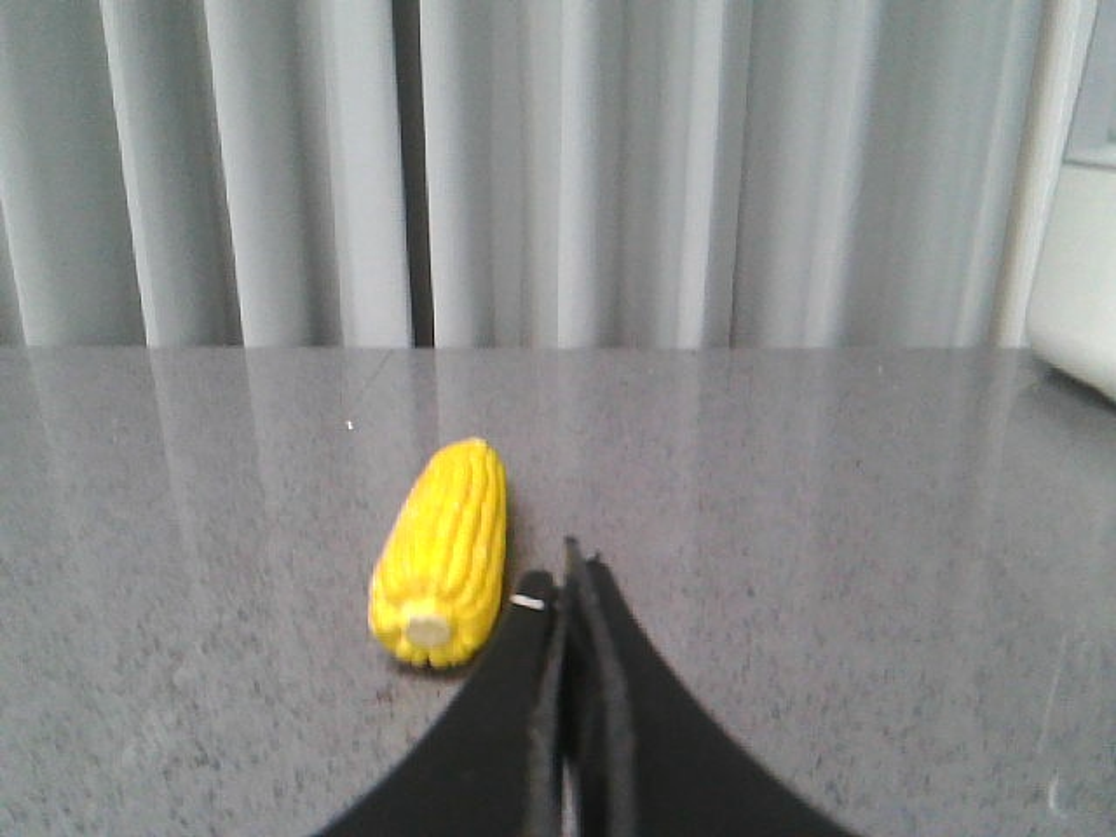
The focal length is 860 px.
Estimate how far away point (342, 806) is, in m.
0.27
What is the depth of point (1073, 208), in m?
0.63
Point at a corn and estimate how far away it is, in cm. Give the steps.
Position in the image: (436, 583)
Opposite edges: (383, 546), (503, 556)
Size in the image = sqrt((503 - 383)^2 + (556 - 546)^2) = 120 px
Real size ≈ 4.9 cm
Distance from the camera = focal length * real size / size in the image = 860 * 4.9 / 120 = 35.1 cm
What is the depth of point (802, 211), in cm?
75.2
